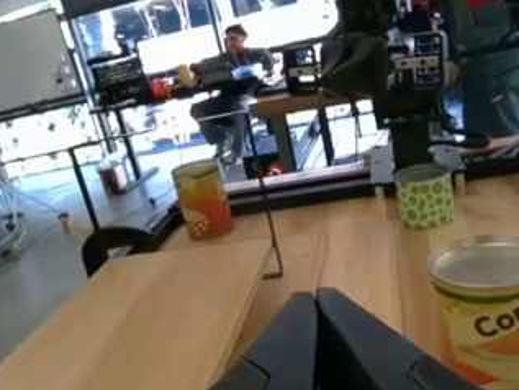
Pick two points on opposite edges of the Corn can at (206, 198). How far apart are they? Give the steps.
Real size ≈ 6.2 cm
Opposite edges: (181, 205), (225, 194)
Size in the image = √((225 - 181)² + (205 - 194)²) = 45 px
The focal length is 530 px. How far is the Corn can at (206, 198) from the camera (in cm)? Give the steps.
Depth = focal length × real size / size in the image = 530 × 6.2 / 45 = 73.0 cm
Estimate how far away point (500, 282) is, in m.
0.290
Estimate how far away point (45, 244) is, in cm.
358.7
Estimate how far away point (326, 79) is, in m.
0.545
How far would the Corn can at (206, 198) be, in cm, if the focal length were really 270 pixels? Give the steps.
Depth = focal length × real size / size in the image = 270 × 6.2 / 45 = 37.2 cm
